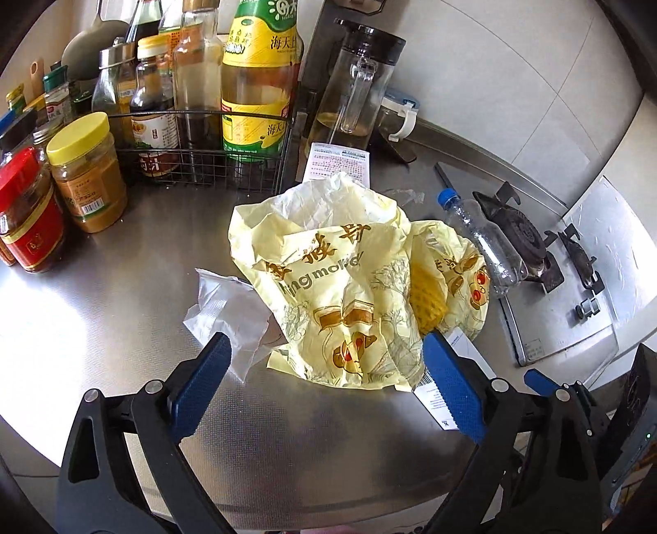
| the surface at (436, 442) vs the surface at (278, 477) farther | The surface at (436, 442). |
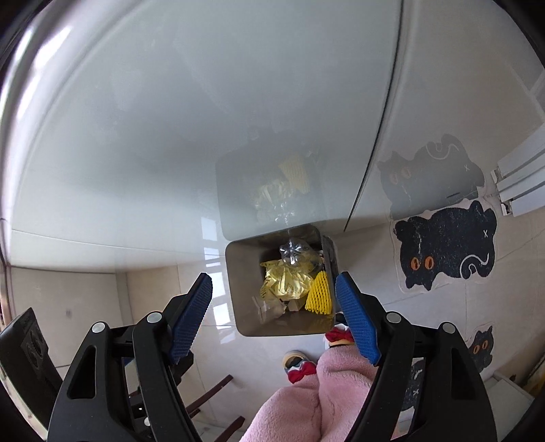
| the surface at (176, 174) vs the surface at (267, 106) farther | The surface at (176, 174). |
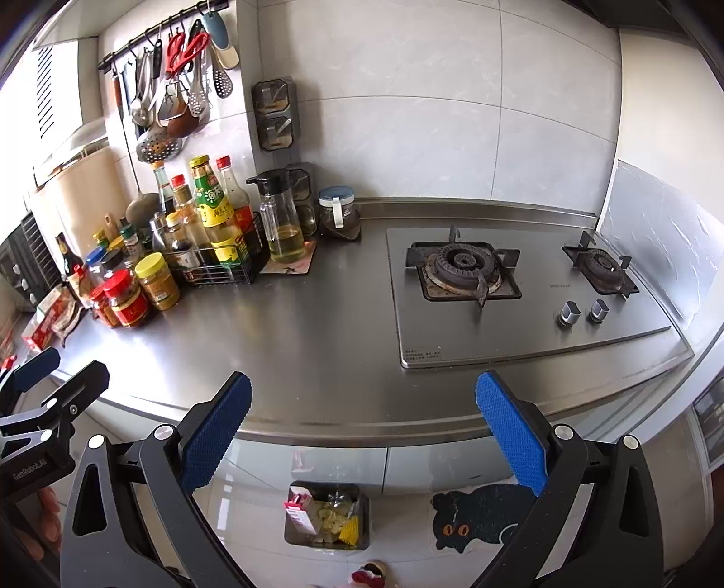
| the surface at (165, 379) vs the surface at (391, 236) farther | The surface at (391, 236). |
